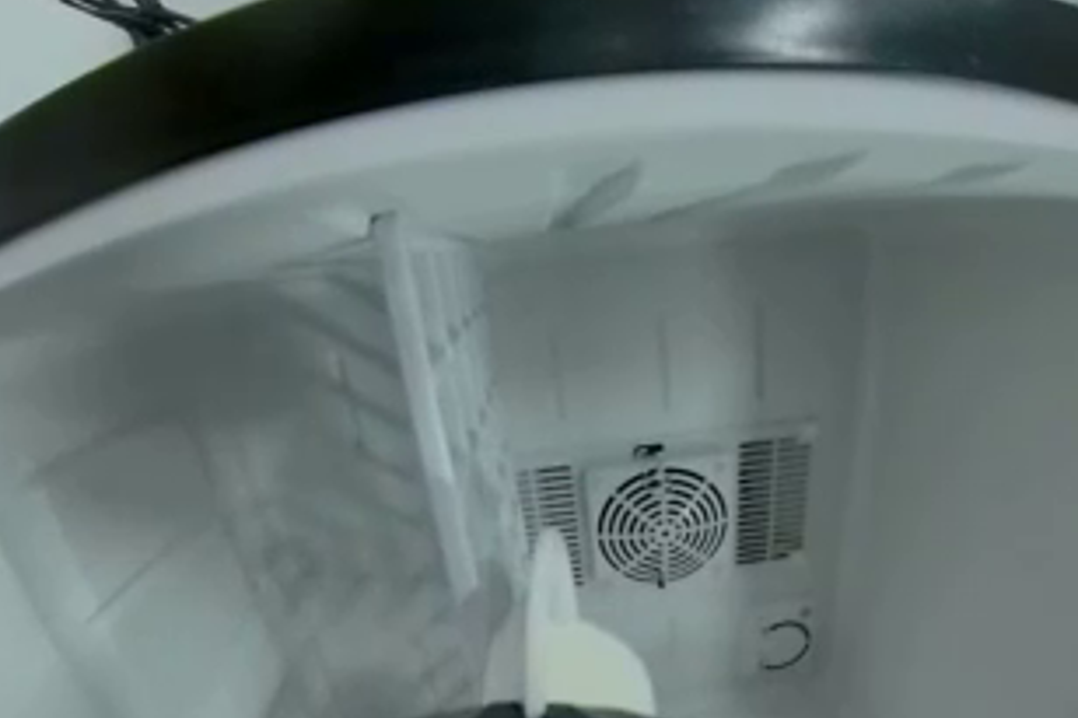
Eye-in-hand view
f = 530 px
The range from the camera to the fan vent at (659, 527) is 30.5 cm.
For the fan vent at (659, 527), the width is 7.7 cm.
